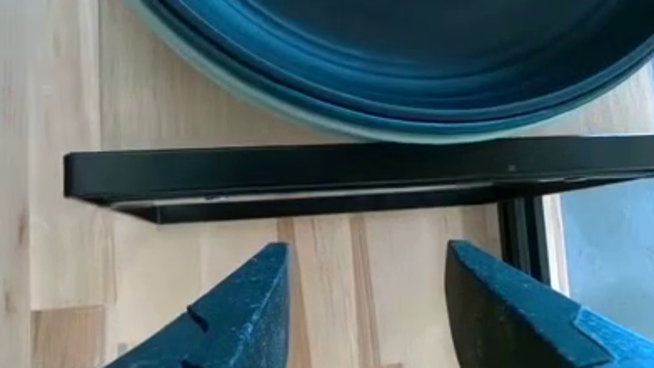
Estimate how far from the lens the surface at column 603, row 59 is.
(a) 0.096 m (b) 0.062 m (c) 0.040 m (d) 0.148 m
d
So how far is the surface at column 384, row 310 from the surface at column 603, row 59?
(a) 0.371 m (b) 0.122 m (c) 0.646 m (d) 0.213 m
d
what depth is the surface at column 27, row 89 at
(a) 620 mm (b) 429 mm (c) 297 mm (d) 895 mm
c
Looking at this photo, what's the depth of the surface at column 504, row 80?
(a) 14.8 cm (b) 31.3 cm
a
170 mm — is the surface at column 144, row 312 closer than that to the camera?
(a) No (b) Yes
a
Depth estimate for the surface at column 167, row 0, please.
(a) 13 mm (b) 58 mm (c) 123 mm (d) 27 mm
c
